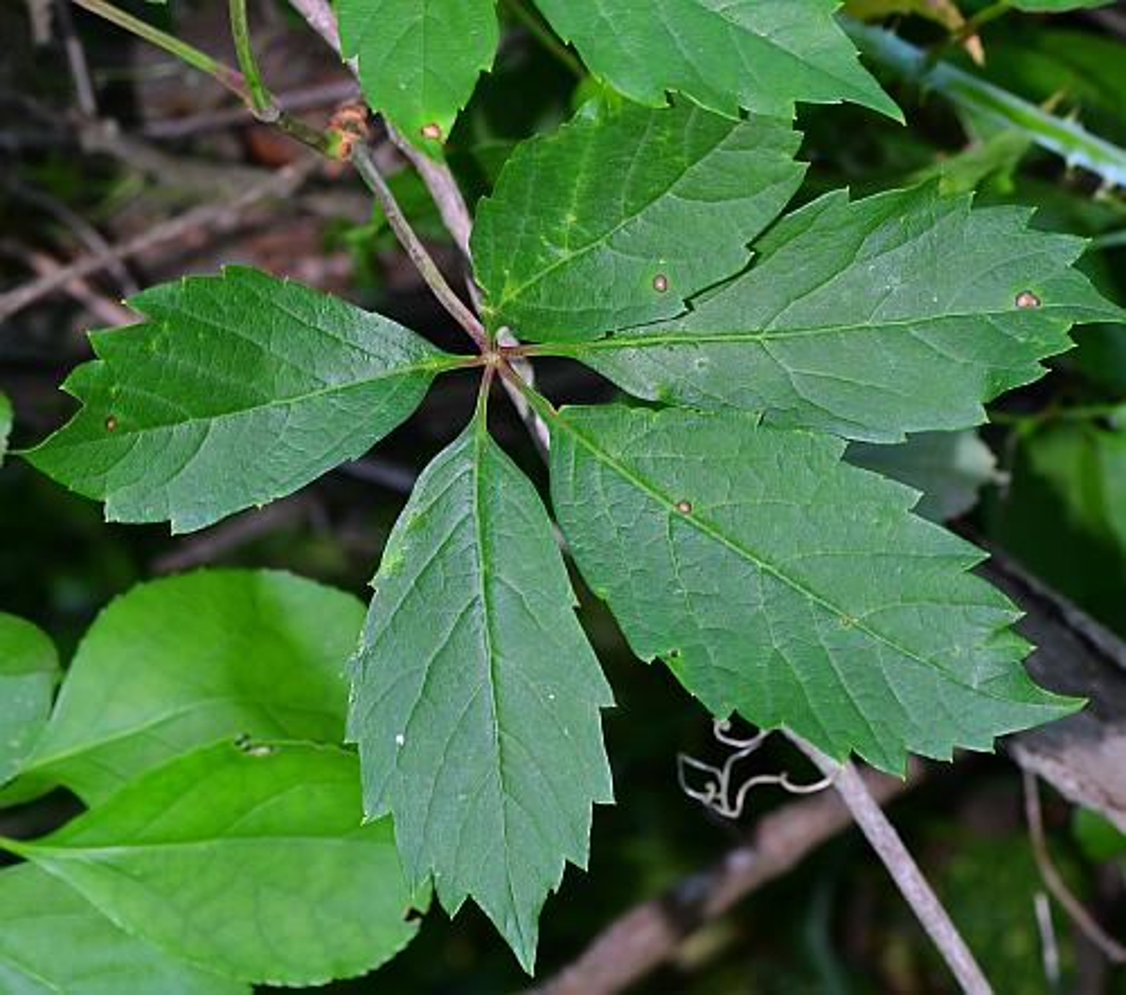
Measured across, the green leaflet located at (480, 692) comes to 41 mm.
The depth of the curled tendril located at (724, 775) is 423 mm.
The maximum extent of the green leaflet located at (480, 692) is roughly 86 mm.
The width of the curled tendril located at (724, 775) is 19 mm.
The longest side of the green stem located at (415, 246) is approximately 41 mm.
